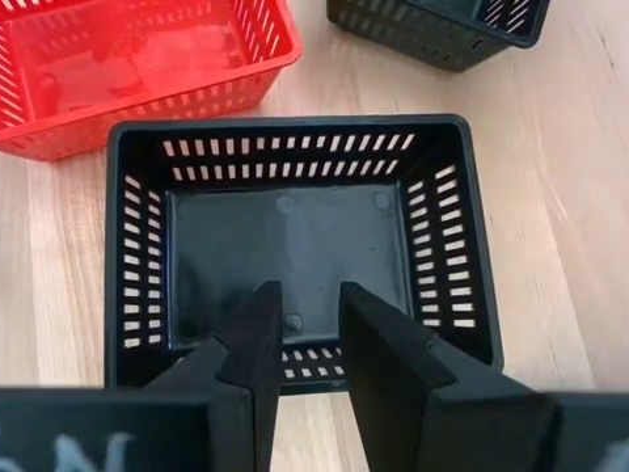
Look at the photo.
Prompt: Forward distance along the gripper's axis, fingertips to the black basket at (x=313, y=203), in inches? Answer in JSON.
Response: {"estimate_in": 5.1}

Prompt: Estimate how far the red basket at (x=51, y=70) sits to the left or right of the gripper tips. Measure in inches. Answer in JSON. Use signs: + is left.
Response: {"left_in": 5.3}

